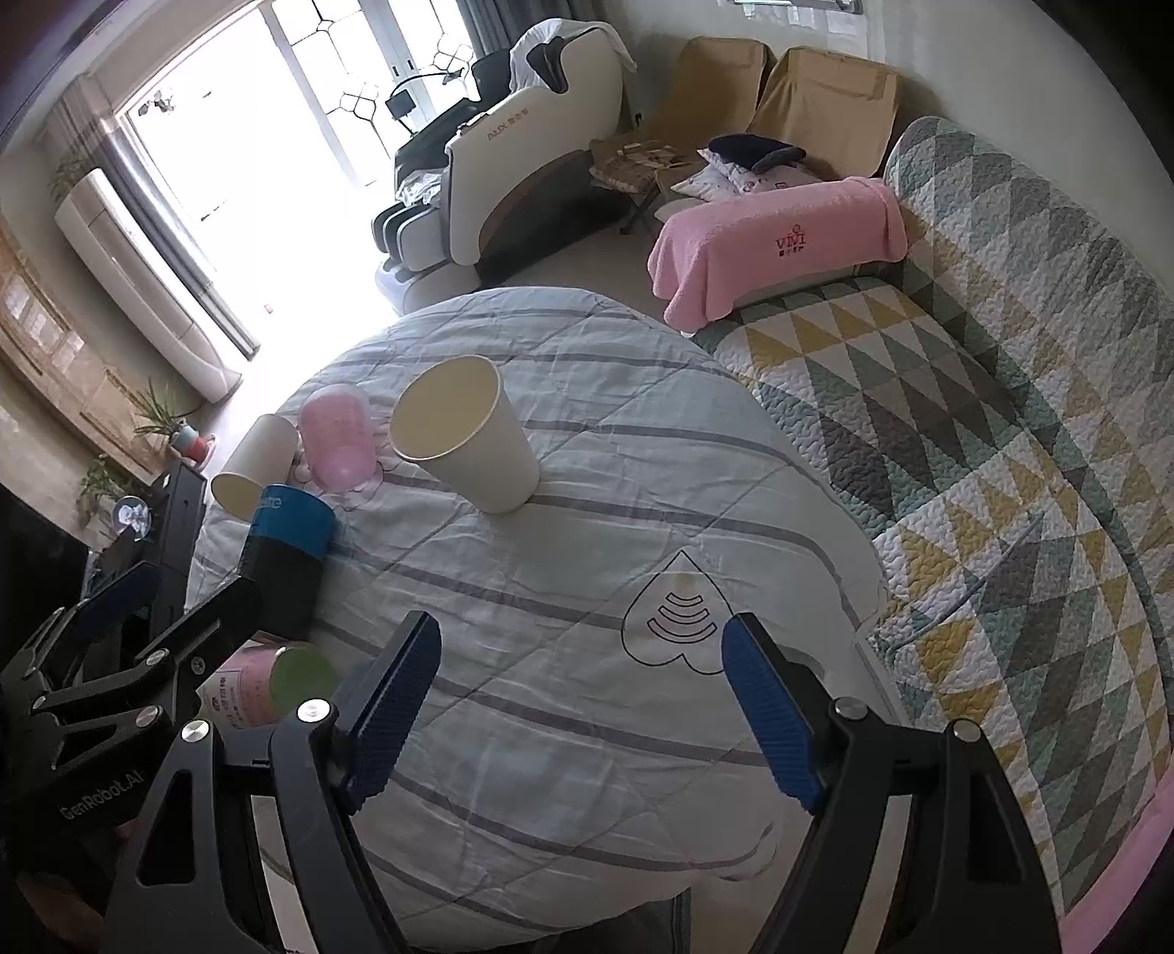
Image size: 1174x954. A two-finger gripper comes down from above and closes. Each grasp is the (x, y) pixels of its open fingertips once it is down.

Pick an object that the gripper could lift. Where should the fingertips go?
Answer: [[406, 484], [527, 396]]

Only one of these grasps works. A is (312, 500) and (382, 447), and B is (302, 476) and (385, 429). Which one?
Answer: B

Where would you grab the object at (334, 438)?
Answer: [[302, 459], [376, 409]]

